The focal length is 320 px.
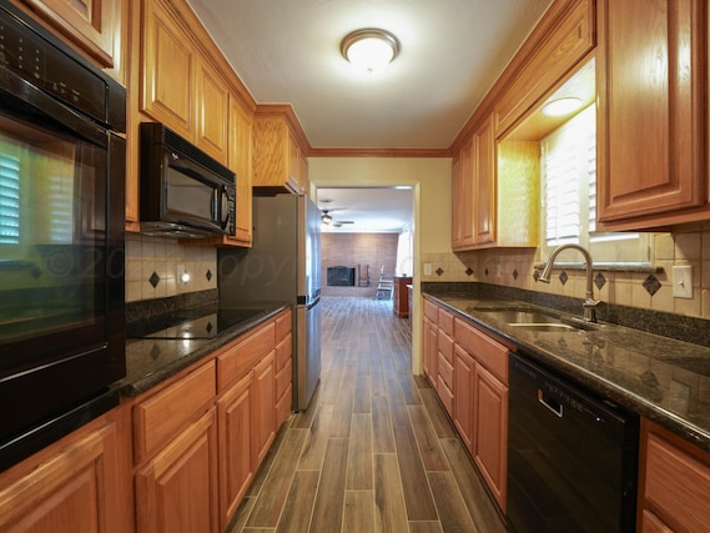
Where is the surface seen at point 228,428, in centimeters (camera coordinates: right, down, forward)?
(-53, 68, 134)

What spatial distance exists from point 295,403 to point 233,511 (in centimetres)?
111

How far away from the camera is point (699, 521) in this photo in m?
0.57

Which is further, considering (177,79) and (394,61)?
(394,61)

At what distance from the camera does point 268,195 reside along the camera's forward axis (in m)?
2.67

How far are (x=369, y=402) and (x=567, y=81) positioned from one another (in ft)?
8.19

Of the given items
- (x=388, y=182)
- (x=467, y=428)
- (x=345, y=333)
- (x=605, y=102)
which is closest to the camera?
(x=605, y=102)

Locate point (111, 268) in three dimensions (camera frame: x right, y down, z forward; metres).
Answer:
(-0.57, 0.01, 0.76)

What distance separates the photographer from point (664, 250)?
1237 millimetres

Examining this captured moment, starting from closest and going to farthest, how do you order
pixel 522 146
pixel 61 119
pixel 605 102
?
pixel 61 119, pixel 605 102, pixel 522 146

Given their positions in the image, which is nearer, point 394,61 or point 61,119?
point 61,119

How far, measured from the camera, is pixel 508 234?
2.23m

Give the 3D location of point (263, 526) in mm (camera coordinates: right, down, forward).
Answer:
(-406, 1171, 1435)

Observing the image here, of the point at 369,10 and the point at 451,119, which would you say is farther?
the point at 451,119

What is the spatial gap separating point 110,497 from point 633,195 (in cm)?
174

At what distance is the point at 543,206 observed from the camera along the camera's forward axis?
7.18ft

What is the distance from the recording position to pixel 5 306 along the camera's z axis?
57 cm

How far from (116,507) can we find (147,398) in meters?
0.24

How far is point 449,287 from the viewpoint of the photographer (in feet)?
10.6

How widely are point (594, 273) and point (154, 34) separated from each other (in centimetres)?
233

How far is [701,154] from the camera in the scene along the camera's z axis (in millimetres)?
826

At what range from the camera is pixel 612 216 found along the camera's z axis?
113 centimetres

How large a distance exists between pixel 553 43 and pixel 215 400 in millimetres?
2188
